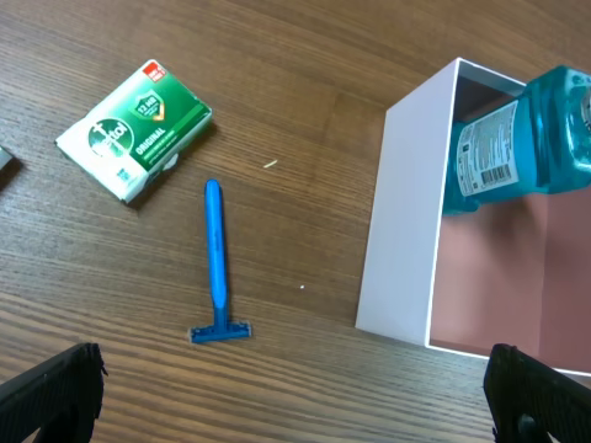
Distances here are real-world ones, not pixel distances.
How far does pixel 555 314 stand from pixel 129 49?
0.419m

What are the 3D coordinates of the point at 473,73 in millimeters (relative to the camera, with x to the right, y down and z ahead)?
(123, -102, 274)

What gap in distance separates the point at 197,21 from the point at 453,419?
0.384 meters

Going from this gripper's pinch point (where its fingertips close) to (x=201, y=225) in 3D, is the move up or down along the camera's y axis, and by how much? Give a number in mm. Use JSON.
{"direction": "up", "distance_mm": 31}

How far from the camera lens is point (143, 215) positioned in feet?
0.919

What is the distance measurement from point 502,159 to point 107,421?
31.5 centimetres

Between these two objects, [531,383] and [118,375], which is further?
[118,375]

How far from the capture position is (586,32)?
17.64 inches

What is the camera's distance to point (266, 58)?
32.5cm

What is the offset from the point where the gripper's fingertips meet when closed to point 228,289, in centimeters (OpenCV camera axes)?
(-4.8, 1.6, 19.5)

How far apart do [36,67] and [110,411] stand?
238mm

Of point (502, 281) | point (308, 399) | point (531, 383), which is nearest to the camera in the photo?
point (531, 383)

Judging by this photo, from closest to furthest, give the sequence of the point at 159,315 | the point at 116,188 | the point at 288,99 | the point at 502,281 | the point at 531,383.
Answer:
the point at 531,383 < the point at 116,188 < the point at 159,315 < the point at 288,99 < the point at 502,281

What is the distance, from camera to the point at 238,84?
12.39 inches

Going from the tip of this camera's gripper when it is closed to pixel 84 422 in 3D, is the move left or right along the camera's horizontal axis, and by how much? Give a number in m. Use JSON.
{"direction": "left", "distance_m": 0.046}

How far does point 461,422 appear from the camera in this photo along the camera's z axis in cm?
33.1

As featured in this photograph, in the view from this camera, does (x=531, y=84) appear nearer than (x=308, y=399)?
Yes

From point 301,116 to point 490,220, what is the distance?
20.0cm

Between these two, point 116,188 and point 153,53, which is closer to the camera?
point 116,188

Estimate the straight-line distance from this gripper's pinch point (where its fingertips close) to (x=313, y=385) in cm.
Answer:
22.3

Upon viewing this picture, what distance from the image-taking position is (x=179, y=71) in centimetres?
30.2

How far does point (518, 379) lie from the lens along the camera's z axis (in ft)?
0.267

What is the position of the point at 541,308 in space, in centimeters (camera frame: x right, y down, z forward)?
(23.1, 8.2, 37.3)

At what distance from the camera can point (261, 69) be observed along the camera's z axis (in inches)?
12.71

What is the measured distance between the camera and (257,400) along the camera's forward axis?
0.937 feet

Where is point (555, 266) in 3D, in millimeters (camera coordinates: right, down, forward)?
(243, 42, 369)

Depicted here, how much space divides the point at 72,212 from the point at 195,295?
0.327 ft
